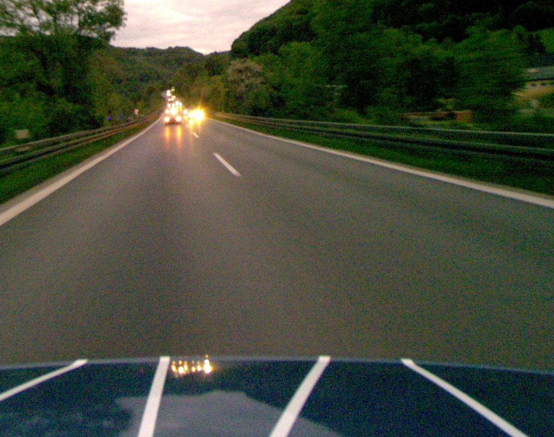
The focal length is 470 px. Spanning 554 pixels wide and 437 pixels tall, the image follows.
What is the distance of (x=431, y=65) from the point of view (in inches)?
2427

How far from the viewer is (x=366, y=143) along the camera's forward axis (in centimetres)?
1655

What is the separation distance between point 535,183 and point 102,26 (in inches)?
1577

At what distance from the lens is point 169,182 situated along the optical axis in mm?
11268

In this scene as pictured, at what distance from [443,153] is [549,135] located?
4380 mm

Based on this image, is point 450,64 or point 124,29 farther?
point 450,64

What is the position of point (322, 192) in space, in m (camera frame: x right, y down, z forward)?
(0.81, -0.53, 9.96)

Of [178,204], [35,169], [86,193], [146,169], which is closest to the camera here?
[178,204]

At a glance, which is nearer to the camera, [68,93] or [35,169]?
[35,169]

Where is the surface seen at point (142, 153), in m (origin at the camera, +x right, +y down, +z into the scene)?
(-5.48, -2.49, 18.50)

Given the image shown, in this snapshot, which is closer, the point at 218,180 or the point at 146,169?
the point at 218,180

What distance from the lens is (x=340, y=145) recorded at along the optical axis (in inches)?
738

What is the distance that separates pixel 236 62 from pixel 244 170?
178 ft

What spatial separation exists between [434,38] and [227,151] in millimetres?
49812

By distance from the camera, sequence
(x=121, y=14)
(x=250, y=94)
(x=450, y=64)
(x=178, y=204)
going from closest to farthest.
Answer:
(x=178, y=204)
(x=121, y=14)
(x=250, y=94)
(x=450, y=64)

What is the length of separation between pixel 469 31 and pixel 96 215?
61.5m

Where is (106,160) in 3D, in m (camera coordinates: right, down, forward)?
(-6.09, -1.91, 15.97)

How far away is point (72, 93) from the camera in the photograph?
4074 centimetres

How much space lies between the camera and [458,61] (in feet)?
193

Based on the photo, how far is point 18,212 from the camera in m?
7.72

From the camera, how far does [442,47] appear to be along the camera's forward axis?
6506cm

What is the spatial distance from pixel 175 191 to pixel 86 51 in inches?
1445

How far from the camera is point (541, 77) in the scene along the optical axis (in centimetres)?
8704
